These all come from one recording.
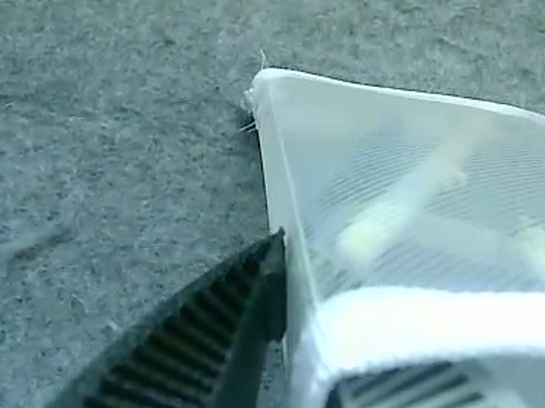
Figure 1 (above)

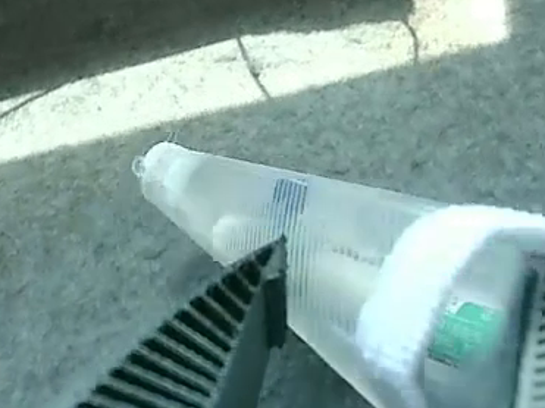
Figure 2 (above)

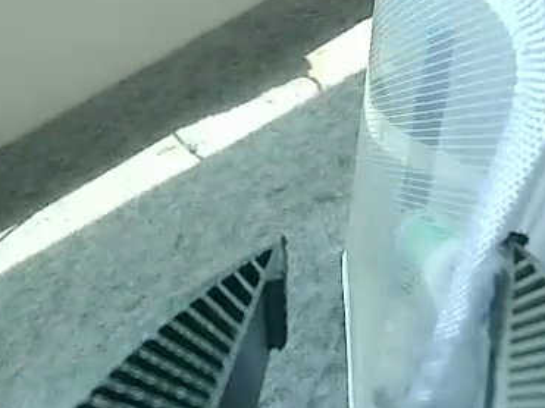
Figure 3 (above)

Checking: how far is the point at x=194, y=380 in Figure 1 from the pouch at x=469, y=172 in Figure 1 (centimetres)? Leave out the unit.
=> 16.2
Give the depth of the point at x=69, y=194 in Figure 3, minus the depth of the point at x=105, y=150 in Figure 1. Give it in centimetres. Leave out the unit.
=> 15.7
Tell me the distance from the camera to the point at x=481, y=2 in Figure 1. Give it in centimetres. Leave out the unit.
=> 29.6
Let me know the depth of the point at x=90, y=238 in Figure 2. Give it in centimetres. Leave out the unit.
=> 33.7
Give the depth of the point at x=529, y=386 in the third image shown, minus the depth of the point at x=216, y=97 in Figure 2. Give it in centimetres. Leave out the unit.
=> -27.6
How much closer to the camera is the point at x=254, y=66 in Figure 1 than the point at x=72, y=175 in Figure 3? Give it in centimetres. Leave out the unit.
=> 16.6
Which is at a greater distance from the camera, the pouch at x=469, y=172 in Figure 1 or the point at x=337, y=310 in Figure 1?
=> pouch at x=469, y=172 in Figure 1
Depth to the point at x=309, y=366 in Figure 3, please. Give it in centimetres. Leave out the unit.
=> 30.2
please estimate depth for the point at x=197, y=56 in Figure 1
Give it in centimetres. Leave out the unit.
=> 29.5
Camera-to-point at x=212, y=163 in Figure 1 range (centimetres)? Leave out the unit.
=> 28.8
